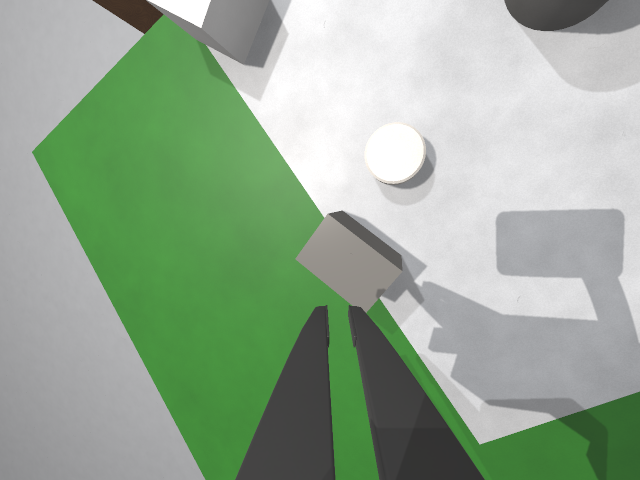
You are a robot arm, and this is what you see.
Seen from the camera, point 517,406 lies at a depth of 7 inches.
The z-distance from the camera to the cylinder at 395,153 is 7 inches.
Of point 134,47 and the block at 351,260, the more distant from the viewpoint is point 134,47.
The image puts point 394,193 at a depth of 8 inches.
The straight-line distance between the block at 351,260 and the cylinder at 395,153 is 3 inches.
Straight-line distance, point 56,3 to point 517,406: 83 inches.
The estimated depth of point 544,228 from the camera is 7 inches.
